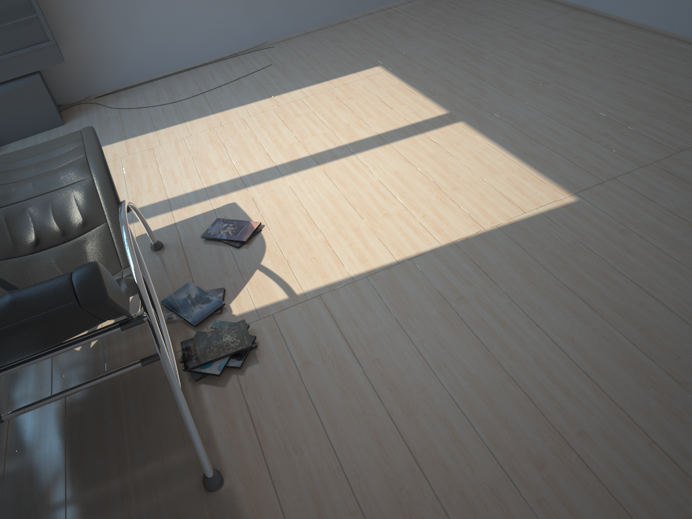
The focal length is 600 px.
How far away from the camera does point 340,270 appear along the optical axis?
308 centimetres

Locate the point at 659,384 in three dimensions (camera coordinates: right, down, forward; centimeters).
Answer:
(116, 46, 222)

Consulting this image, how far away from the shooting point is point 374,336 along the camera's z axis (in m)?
2.67

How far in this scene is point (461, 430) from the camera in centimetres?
222

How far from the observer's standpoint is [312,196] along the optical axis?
145 inches

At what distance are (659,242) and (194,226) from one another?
2.55 metres

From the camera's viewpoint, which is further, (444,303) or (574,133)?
(574,133)

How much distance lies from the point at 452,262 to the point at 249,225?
48.9 inches

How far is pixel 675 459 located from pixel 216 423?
168 cm

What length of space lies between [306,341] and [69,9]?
4.38 meters

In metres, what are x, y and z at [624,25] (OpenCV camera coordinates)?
(2.30, -1.93, 4.94)

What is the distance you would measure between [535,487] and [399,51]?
430 cm

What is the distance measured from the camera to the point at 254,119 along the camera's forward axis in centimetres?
477

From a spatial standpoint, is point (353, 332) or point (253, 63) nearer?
point (353, 332)

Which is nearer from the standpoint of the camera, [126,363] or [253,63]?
[126,363]

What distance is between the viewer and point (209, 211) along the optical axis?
378 centimetres

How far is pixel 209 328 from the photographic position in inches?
112

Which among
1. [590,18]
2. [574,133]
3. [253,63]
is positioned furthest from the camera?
[253,63]

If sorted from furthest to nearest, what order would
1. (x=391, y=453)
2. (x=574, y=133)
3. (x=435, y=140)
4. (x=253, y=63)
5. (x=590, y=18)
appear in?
(x=253, y=63) → (x=590, y=18) → (x=435, y=140) → (x=574, y=133) → (x=391, y=453)

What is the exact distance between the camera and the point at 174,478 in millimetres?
2271

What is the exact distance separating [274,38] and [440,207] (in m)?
3.66

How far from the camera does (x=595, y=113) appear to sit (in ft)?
12.7

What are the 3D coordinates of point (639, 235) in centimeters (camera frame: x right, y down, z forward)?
(141, -12, 289)
